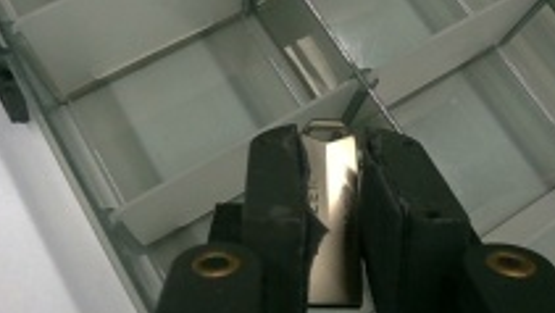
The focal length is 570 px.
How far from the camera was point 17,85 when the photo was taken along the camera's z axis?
140 mm

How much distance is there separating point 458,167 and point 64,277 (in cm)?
11.4

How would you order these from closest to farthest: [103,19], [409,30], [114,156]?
[103,19]
[114,156]
[409,30]

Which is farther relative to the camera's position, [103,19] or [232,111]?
[232,111]

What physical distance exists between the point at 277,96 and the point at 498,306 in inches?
4.55

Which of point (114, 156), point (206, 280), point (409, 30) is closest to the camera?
point (206, 280)

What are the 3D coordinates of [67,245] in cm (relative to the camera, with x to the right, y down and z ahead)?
(-5.6, 2.4, 15.2)

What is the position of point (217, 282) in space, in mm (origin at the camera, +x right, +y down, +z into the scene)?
(-7, 15, 66)

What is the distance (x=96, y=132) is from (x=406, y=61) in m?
0.087

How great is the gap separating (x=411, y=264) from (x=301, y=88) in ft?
0.341

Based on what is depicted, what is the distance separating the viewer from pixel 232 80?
16.9 cm

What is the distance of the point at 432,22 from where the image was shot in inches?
7.14

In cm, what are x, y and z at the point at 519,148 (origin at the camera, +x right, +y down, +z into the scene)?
(7.3, -0.2, 17.1)

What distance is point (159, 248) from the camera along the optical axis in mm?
152

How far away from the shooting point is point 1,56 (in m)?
0.131

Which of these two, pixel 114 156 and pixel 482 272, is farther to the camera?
pixel 114 156

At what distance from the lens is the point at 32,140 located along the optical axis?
6.29 inches

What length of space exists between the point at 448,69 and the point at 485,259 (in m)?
0.111

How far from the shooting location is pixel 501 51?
0.179 meters

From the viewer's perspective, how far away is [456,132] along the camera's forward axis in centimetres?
17.0

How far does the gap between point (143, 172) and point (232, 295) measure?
101mm

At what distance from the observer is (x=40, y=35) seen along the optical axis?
130 mm
